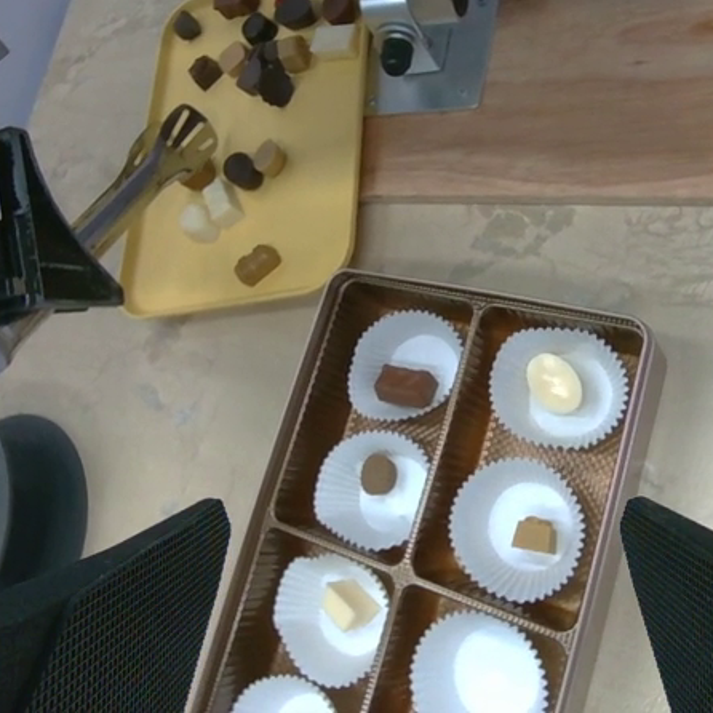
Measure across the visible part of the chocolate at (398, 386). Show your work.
True size ~ 3.8 cm
Endpoints: (376, 382), (435, 393)
Size in the image = sqrt((435 - 376)**2 + (393 - 382)**2) = 60 px
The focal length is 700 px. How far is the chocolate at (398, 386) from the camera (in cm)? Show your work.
Distance = focal length * true size / size in the image = 700 * 3.8 / 60 = 44.3 cm
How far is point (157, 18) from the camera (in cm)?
68.3
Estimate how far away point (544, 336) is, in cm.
39.2
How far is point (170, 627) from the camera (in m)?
0.111
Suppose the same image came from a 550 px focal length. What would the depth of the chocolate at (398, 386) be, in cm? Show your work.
Distance = focal length * true size / size in the image = 550 * 3.8 / 60 = 34.8 cm
